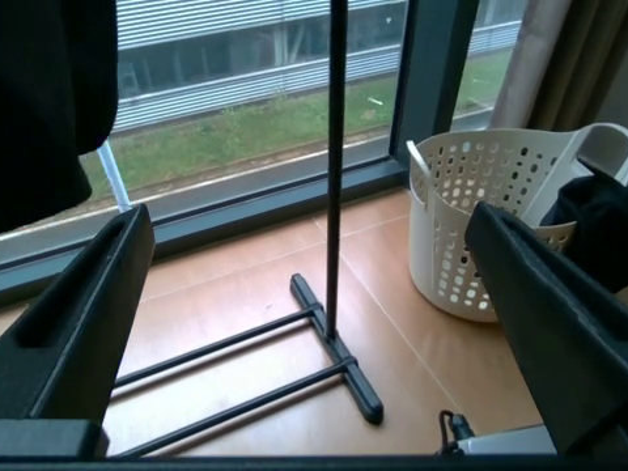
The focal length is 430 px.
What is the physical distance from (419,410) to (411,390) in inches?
1.77

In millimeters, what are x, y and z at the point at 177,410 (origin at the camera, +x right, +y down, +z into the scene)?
(-293, 374, 885)

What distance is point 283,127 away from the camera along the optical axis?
1216mm

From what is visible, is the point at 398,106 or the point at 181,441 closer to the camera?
the point at 181,441

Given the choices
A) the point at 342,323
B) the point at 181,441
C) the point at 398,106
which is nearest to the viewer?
the point at 181,441

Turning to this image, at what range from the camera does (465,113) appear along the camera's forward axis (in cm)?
143.0

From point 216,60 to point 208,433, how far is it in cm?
86.0

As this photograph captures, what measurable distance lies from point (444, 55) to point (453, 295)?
2.108 ft

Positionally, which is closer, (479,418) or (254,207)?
(479,418)

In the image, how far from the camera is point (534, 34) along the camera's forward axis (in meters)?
1.051

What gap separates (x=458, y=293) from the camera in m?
1.006

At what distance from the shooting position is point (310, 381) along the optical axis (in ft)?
2.992

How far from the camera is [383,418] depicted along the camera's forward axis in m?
0.886

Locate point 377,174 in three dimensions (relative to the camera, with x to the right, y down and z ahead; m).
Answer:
(0.206, -0.202, 1.425)

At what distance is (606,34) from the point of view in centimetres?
114.5

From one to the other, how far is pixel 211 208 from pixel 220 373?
0.536 metres

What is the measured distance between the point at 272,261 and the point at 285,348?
1.022 ft

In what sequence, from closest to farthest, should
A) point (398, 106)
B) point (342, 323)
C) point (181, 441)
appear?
1. point (181, 441)
2. point (342, 323)
3. point (398, 106)

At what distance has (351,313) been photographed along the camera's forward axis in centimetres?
109.7

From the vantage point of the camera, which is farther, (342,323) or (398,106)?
(398,106)

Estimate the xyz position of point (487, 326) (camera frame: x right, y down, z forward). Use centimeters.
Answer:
(42.4, 22.3, 107.5)

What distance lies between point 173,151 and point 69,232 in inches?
15.07

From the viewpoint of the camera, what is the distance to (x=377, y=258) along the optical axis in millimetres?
1260
